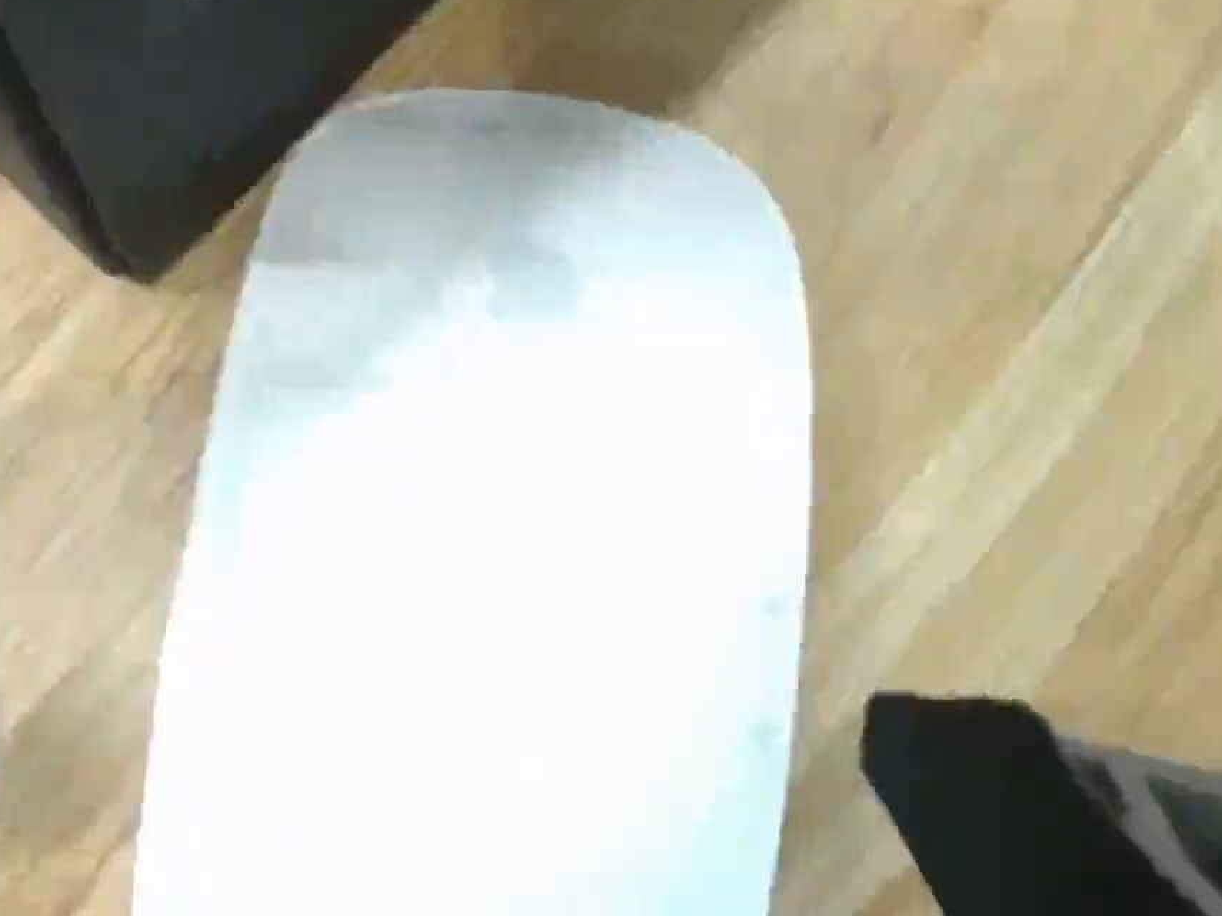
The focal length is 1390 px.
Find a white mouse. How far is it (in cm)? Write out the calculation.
Pixel: (472, 738)
Opposite edges: (170, 617), (792, 702)
Size in pixels = √((792 − 170)² + (702 − 617)²) = 628 px
Actual size ≈ 5.8 cm
Depth = focal length × actual size / size in pixels = 1390 × 5.8 / 628 = 12.8 cm
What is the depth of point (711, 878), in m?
0.122
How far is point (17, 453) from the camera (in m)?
0.146
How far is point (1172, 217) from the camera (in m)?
0.157
